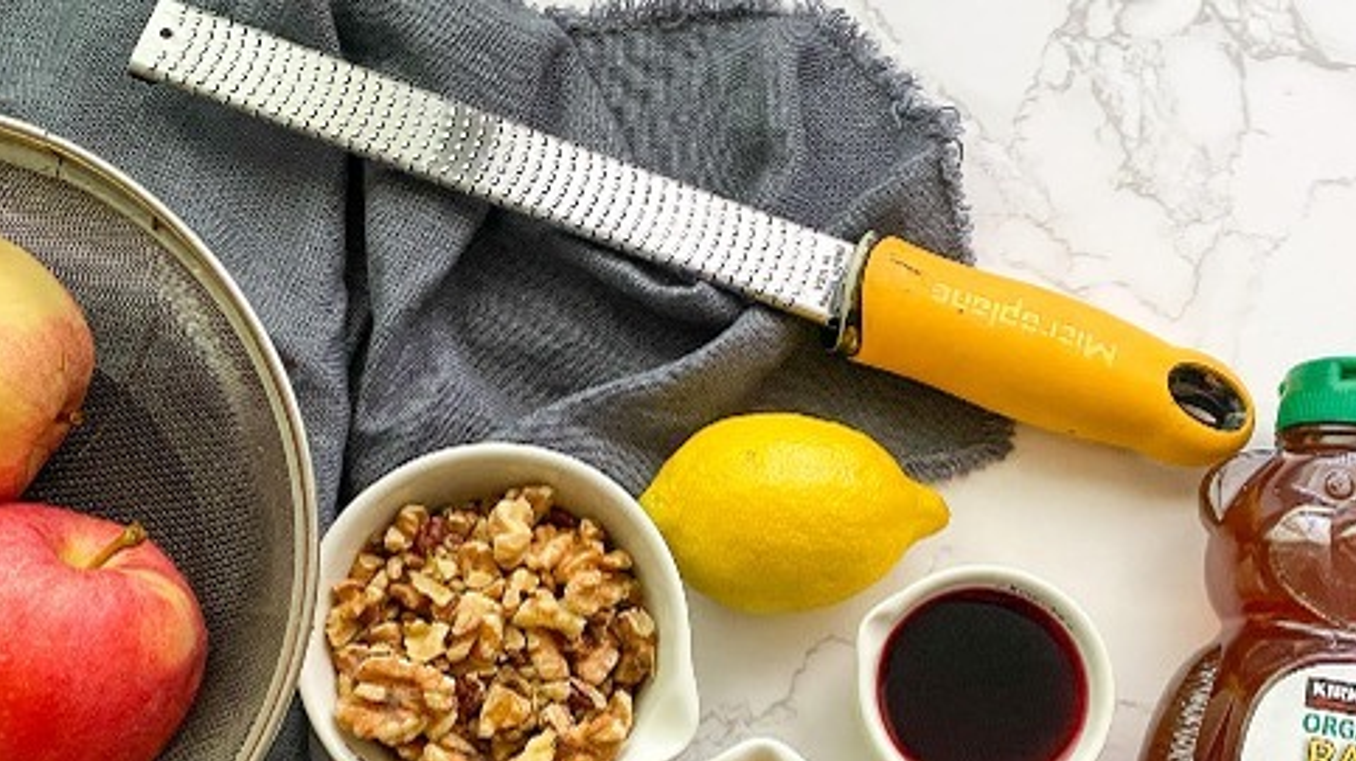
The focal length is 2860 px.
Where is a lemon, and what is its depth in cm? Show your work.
Position in the image: (787, 512)
Endpoints: (644, 506), (947, 515)
Span in the image = sqrt((947 - 644)^2 + (515 - 506)^2) = 303 px
True span ≈ 7.8 cm
Depth = focal length * true span / span in the image = 2860 * 7.8 / 303 = 73.6 cm
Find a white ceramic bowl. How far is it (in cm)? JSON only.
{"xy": [489, 484], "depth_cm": 75.2}
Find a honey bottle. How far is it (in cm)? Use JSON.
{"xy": [1306, 745], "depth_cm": 74.0}
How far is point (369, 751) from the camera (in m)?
0.736
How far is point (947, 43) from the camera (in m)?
0.798
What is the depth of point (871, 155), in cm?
78.9
